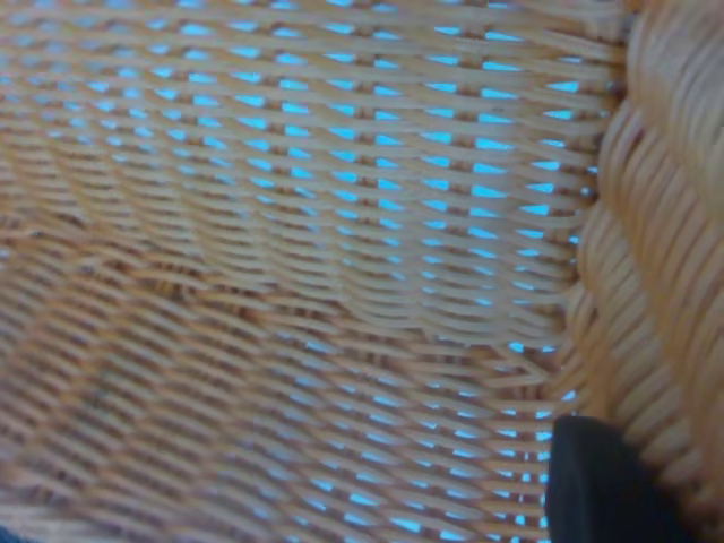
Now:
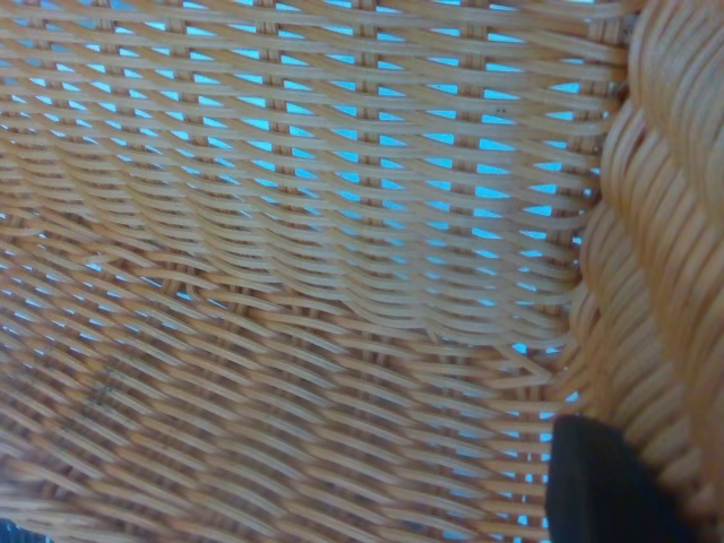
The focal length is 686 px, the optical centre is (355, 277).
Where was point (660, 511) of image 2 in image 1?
on the gripper
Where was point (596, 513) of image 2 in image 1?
on the gripper
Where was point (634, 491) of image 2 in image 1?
on the gripper
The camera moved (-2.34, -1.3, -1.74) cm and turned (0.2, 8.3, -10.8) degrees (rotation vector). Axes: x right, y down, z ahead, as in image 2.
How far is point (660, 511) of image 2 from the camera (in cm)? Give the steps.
Match in image 1: it moves with the camera, so can't triangulate
Depth ≈ 9.1 cm
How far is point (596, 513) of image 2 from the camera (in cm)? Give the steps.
Match in image 1: it moves with the camera, so can't triangulate
Depth ≈ 9.1 cm
